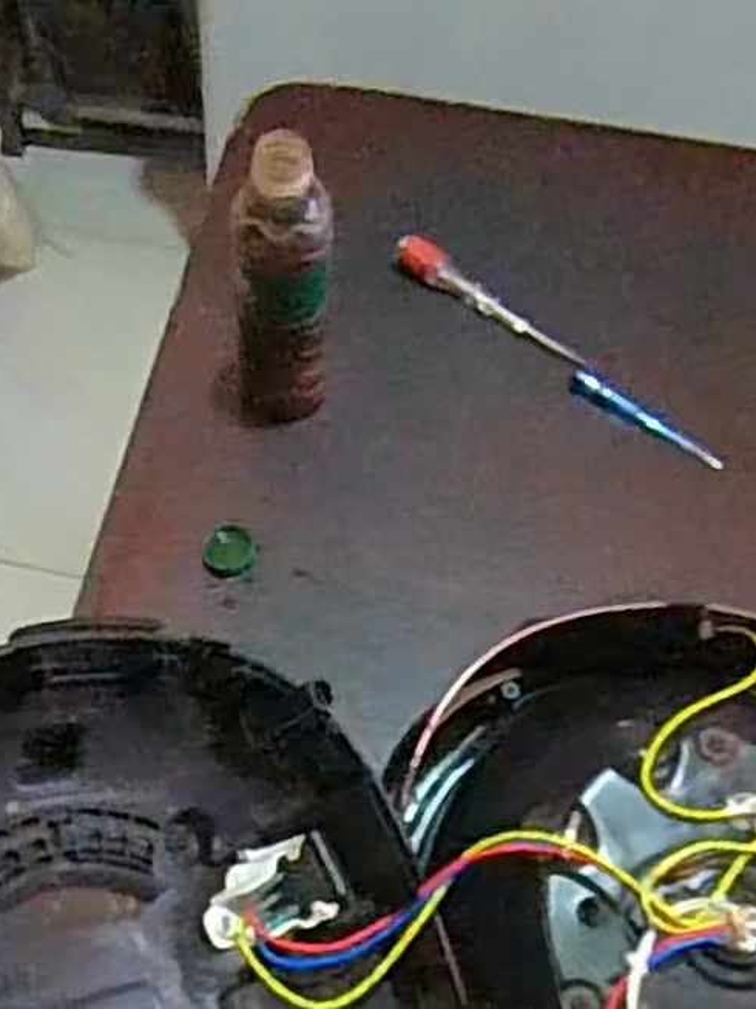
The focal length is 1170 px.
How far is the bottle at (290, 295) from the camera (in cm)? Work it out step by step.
Opposite edges: (282, 127), (282, 424)
True size ≈ 17.7 cm
Size in the image = 424 − 127 = 297 px
Distance = focal length × true size ÷ size in the image = 1170 × 17.7 ÷ 297 = 69.7 cm
